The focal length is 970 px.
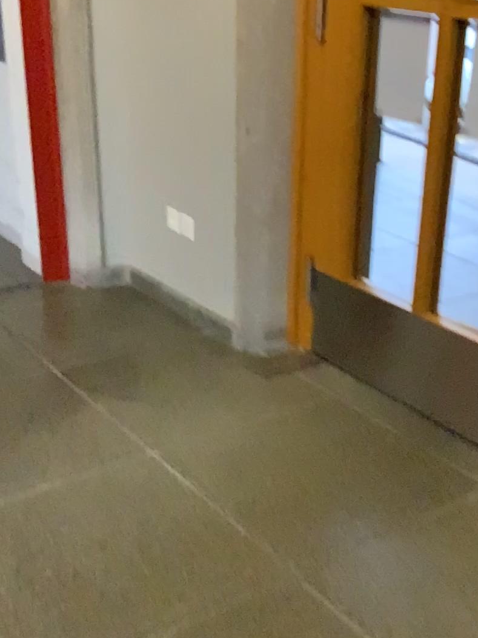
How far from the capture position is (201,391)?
3170 millimetres

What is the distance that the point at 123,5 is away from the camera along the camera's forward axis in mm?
3751

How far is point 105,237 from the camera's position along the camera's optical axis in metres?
4.08

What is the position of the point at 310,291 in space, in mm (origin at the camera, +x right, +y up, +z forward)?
(248, 95, 3349)

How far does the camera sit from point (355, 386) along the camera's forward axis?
3.22 m

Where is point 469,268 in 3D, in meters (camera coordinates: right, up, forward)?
(1.01, 0.22, 4.18)

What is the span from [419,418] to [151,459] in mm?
847

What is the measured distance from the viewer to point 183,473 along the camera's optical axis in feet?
8.74

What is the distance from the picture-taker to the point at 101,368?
10.9 ft

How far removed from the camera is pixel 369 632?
204cm

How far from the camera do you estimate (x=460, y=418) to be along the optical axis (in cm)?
283

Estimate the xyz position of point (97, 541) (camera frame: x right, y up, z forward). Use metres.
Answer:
(-0.34, -0.54, 2.37)

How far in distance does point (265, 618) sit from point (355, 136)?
1.56 meters

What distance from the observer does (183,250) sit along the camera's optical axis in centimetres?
375
